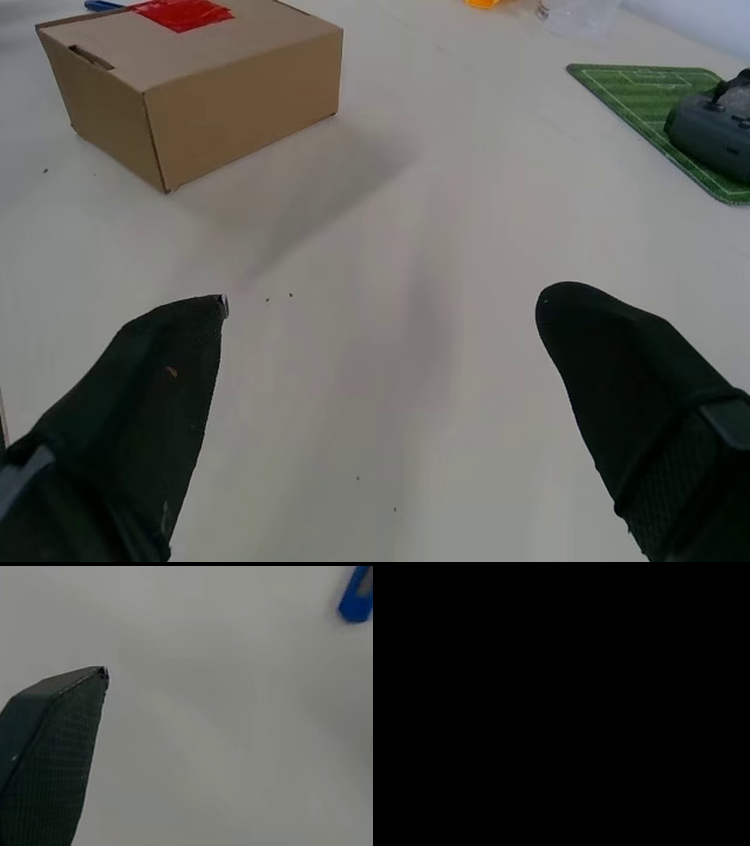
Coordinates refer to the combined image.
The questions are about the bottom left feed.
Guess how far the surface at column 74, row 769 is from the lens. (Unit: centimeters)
It's about 8.6 centimeters away.
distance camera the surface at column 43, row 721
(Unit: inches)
The surface at column 43, row 721 sits about 2.9 inches away.
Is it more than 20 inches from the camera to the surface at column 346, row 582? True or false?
false
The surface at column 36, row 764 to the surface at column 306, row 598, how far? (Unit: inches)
Just about 6.8 inches.
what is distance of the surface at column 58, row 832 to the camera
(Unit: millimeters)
It's 79 millimeters away.
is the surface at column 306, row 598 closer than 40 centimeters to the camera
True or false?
true
